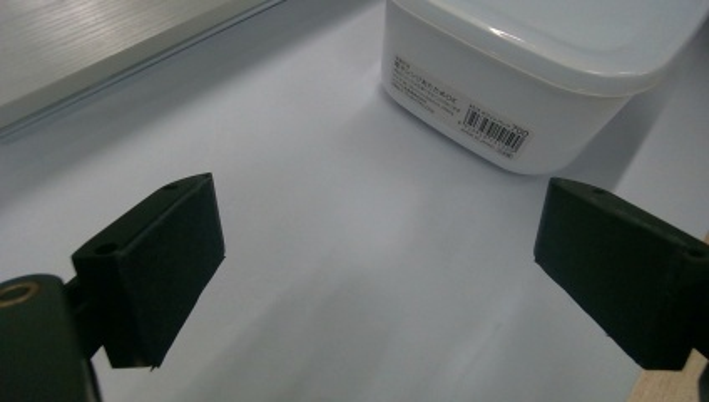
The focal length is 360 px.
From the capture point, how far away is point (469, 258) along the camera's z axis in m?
0.147

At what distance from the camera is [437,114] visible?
16.8 centimetres

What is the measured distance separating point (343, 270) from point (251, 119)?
0.304 ft

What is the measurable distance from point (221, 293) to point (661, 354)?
126mm

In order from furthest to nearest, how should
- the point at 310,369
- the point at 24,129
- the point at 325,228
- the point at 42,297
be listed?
the point at 24,129 → the point at 325,228 → the point at 310,369 → the point at 42,297

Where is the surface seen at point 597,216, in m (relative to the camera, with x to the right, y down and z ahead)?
(0.047, 0.003, 0.069)

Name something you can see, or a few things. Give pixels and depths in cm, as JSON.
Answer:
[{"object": "container", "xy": [517, 76], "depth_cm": 12.8}]

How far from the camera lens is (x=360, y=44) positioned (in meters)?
0.219

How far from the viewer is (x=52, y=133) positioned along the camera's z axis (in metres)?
0.173

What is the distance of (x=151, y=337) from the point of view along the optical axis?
2.81 inches

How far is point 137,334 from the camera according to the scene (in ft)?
0.225

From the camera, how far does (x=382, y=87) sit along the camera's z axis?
0.199 meters

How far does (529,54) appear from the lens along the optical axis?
11.6 centimetres

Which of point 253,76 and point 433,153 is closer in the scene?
point 433,153

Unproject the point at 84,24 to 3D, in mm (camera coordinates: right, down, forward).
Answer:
(-147, -96, 197)

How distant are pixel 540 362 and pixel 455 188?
3.00 inches

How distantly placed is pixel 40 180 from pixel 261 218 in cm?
10.1

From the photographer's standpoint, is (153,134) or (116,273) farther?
(153,134)
